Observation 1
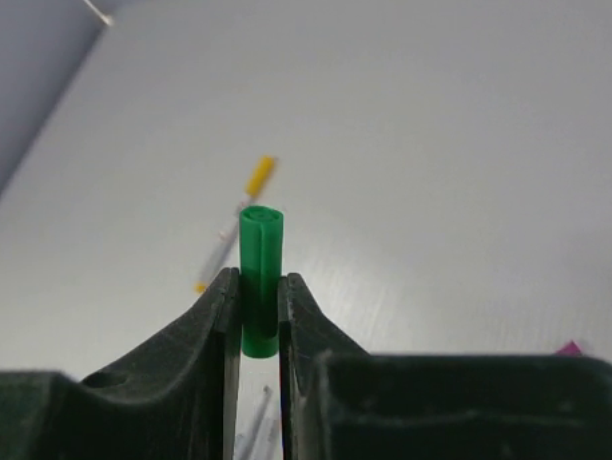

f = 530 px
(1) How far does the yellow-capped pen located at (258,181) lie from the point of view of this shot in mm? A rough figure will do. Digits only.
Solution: 485
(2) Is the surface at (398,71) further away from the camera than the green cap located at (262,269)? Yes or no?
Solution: yes
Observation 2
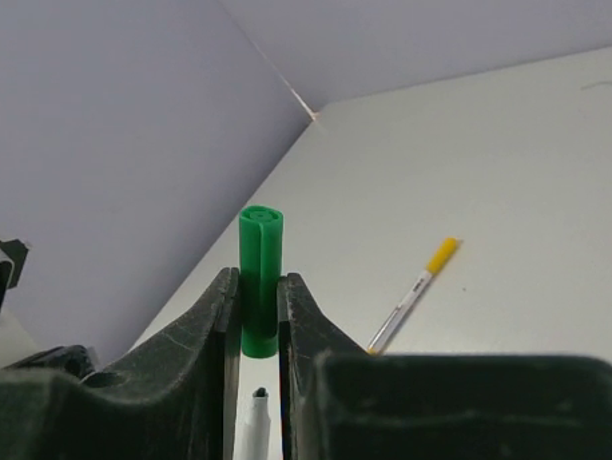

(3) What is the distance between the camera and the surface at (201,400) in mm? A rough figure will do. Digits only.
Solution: 75
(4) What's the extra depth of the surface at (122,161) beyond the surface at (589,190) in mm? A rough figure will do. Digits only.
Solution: 334
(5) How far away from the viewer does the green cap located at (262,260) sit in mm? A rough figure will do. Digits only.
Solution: 142
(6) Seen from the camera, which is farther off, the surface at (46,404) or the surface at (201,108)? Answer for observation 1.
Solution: surface at (201,108)
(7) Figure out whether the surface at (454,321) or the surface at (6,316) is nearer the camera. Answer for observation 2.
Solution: surface at (6,316)
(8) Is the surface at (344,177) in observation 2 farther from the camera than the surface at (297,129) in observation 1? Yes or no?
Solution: yes
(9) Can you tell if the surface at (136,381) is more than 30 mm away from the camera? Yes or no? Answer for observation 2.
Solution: yes
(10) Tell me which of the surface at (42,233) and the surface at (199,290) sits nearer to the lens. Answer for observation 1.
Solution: surface at (199,290)
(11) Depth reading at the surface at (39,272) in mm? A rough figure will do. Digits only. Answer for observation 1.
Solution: 582
